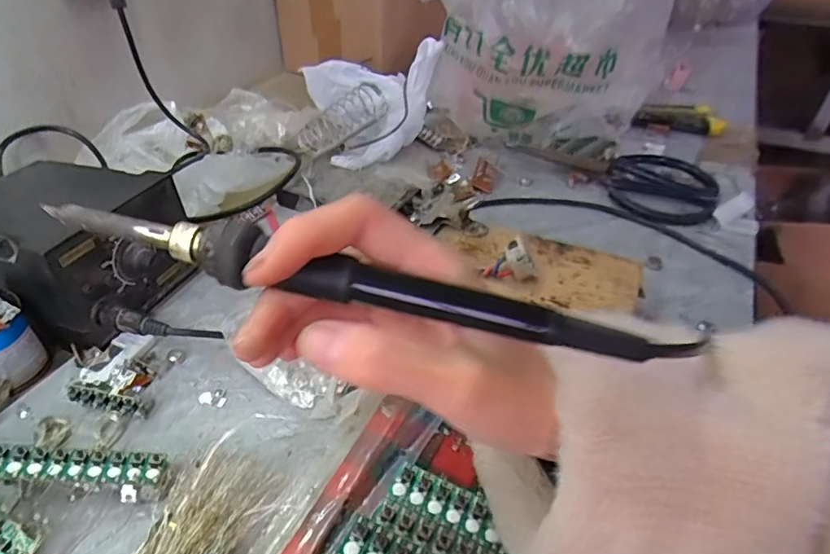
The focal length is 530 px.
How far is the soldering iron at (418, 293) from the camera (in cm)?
17.3
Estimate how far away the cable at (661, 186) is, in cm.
50.4
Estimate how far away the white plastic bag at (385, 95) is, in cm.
56.3
